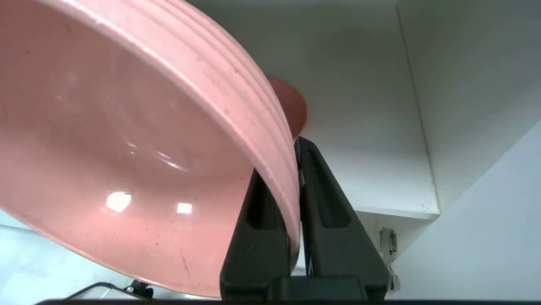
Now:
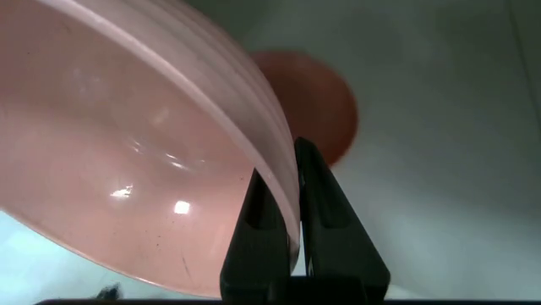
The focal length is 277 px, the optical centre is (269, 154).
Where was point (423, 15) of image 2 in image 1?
[345, 48]
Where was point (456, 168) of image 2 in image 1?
[367, 134]
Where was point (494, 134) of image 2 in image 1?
[388, 113]
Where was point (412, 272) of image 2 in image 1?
[345, 190]
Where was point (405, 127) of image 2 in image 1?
[337, 116]
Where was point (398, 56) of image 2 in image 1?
[331, 75]
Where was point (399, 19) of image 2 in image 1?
[330, 52]
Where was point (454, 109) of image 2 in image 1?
[365, 102]
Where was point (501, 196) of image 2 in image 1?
[392, 146]
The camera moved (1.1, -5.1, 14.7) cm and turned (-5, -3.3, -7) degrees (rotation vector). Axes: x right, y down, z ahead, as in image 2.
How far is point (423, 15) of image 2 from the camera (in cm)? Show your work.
Same point in image 1: (345, 48)
Lens distortion: small
Corrected for the turn = (345, 48) rotated by (5, 3.3, 7) degrees = (380, 29)
Shift in x = 380 - 423 = -43 px
Pixels from centre = 380 - 269 = 111 px
Depth = (focal length * move right - pixels from centre * move ahead) / shift = (277 * 1.1 - 111 * 14.7) / (-43) = (304.7 - 1631.7) / (-43) = -1327 / (-43) = 30.9 cm
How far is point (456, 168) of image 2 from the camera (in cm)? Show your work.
Same point in image 1: (367, 134)
Lens distortion: small
Corrected for the turn = (367, 134) rotated by (5, 3.3, 7) degrees = (390, 122)
Shift in x = 390 - 456 = -66 px
Pixels from centre = 390 - 269 = 121 px
Depth = (focal length * move right - pixels from centre * move ahead) / shift = (277 * 1.1 - 121 * 14.7) / (-66) = (304.7 - 1778.7) / (-66) = -1474 / (-66) = 22.3 cm
